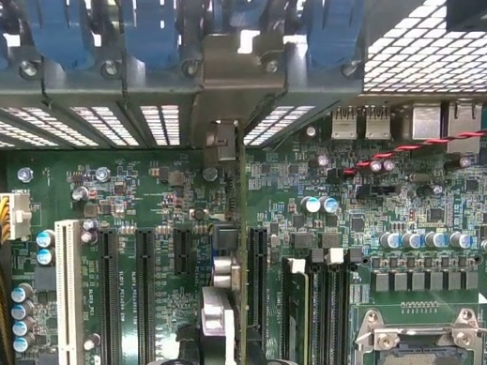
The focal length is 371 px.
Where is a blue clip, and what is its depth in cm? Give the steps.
Pixel: (151, 30)
Opposite edges: (123, 29), (176, 26)
Apparent size = √((176 − 123)² + (29 − 26)²) = 53 px
True size ≈ 1.2 cm
Distance from the camera = focal length × true size / apparent size = 371 × 1.2 / 53 = 8.4 cm
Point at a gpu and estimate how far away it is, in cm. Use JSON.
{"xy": [219, 339], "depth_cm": 12.1}
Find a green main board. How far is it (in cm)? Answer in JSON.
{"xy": [171, 231], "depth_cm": 20.4}
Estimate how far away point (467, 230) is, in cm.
20.9
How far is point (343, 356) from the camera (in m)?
0.207
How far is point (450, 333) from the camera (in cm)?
20.8
